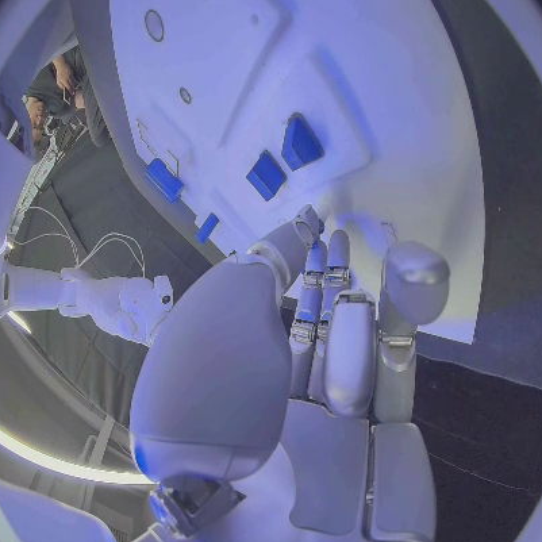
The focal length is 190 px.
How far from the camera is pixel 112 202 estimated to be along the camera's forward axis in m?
1.000

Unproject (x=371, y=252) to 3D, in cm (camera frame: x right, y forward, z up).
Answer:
(8.0, 13.6, 1.3)

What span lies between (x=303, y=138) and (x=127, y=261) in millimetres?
1397

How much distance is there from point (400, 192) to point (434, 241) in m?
0.036

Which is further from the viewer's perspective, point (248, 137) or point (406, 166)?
point (248, 137)

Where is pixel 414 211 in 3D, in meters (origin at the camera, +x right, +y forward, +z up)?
(0.084, 0.088, 0.030)

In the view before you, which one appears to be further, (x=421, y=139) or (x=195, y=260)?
(x=195, y=260)

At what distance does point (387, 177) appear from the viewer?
0.087 m

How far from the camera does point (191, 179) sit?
246 mm

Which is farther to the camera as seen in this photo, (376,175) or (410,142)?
(376,175)

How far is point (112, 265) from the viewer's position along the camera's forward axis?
3.251ft

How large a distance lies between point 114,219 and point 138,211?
0.184 metres

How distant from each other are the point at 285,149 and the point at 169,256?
134.6cm

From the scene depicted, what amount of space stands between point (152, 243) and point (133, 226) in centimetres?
17.5

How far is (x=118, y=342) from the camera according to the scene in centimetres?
93.4

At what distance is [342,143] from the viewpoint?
0.084m

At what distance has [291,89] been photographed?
7.8cm

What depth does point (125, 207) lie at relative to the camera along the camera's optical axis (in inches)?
41.18

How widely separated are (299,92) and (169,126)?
15.9 cm

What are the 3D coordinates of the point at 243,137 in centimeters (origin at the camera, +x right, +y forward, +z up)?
(-2.0, 12.7, 8.1)

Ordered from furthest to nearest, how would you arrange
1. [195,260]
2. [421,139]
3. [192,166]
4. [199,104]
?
1. [195,260]
2. [192,166]
3. [199,104]
4. [421,139]

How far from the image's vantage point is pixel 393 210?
0.320 ft

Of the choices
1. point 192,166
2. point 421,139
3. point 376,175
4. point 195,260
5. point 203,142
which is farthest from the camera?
point 195,260
